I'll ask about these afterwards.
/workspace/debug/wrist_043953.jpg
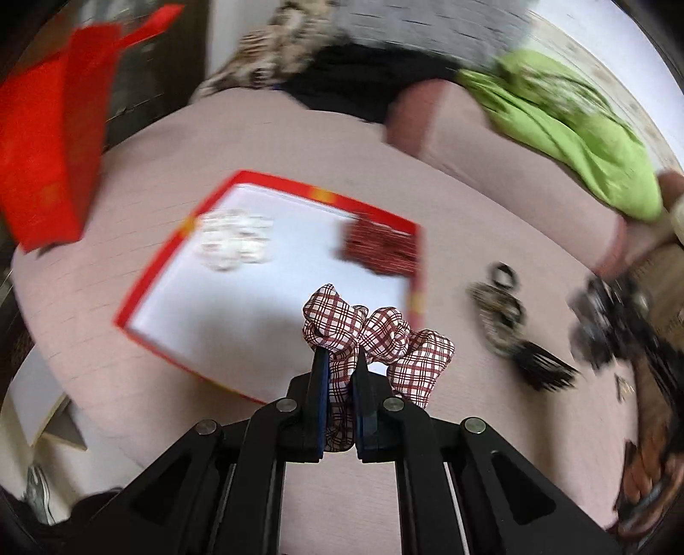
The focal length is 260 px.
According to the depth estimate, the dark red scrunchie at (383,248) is 29 cm from the camera.
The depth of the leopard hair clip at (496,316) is 32 cm.
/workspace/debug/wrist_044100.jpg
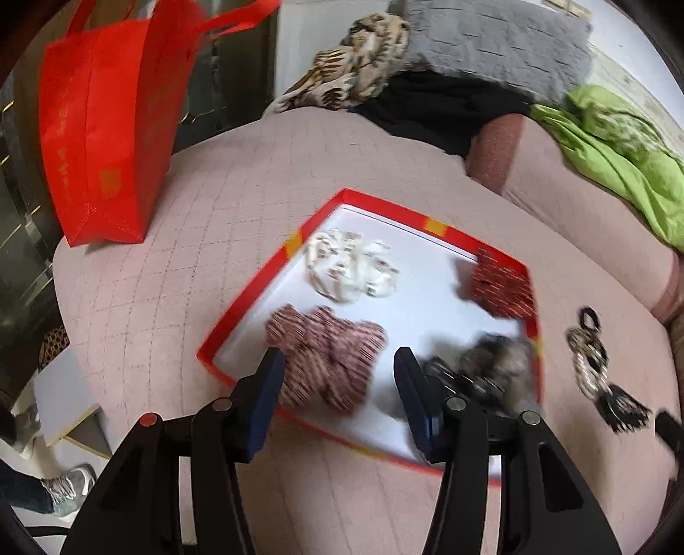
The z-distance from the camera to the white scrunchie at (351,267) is 21 cm.
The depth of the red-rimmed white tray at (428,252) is 30 cm.
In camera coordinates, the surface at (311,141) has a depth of 50 cm.
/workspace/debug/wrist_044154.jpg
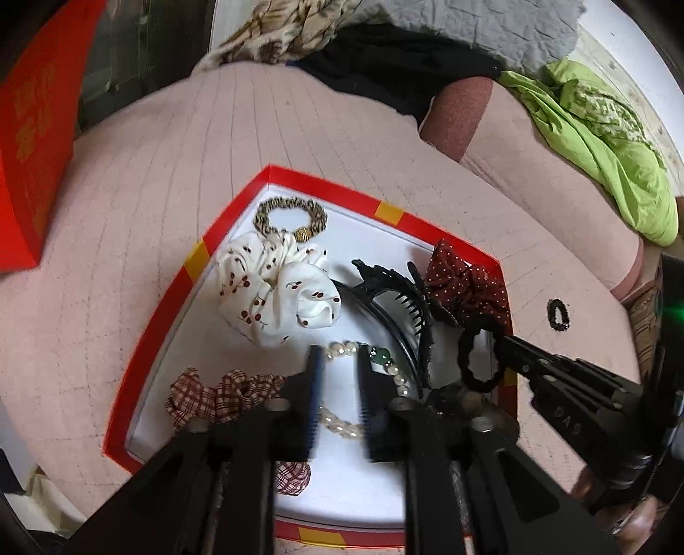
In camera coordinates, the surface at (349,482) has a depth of 13 cm.
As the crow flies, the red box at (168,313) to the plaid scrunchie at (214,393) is 6 cm.
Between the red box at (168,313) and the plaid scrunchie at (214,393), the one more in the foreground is the plaid scrunchie.
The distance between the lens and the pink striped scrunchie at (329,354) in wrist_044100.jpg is 17 cm.
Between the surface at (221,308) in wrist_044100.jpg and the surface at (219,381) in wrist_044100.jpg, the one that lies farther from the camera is the surface at (221,308) in wrist_044100.jpg.
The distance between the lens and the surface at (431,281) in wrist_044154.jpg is 21 cm.
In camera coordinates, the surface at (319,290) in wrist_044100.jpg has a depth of 23 cm.
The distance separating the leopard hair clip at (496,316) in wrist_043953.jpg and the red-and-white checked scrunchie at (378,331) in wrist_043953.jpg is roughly 28 cm.
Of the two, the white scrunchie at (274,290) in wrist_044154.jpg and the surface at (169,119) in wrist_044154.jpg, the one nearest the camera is the white scrunchie at (274,290) in wrist_044154.jpg.
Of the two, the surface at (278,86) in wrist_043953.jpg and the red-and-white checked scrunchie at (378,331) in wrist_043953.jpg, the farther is the surface at (278,86) in wrist_043953.jpg.
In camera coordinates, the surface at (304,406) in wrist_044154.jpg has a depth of 8 cm.
